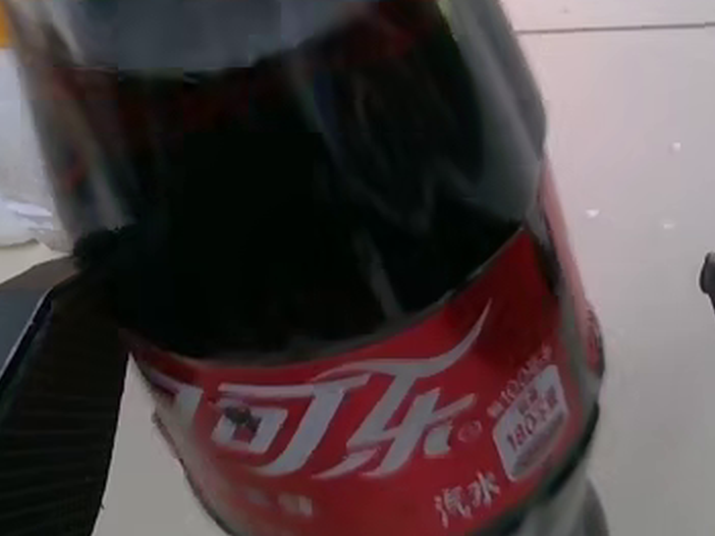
Input: Please report the distance between the lens and pixel [76, 361].
[A] 3.8 cm [B] 7.3 cm
Output: [B] 7.3 cm
Input: Please report the distance between the lens and pixel [493, 263].
[A] 4.4 cm [B] 7.8 cm
Output: [B] 7.8 cm
Input: Please report the distance between the lens and pixel [178, 394].
[A] 12.7 cm [B] 8.2 cm [C] 19.6 cm [D] 30.1 cm
Output: [B] 8.2 cm
Input: Please report the distance between the lens and pixel [155, 149].
[A] 3.3 cm [B] 0.7 cm [C] 1.5 cm [D] 7.2 cm
Output: [D] 7.2 cm
Input: Please report the distance between the lens and pixel [479, 435].
[A] 2.2 cm [B] 8.4 cm [C] 4.3 cm
Output: [B] 8.4 cm
Input: Please report the distance between the lens and pixel [434, 492].
[A] 15.1 cm [B] 2.7 cm [C] 4.8 cm [D] 8.5 cm
Output: [D] 8.5 cm
Input: Quick one: depth of pixel [518, 302]?
[A] 8.3 cm [B] 3.1 cm [C] 5.1 cm
Output: [A] 8.3 cm
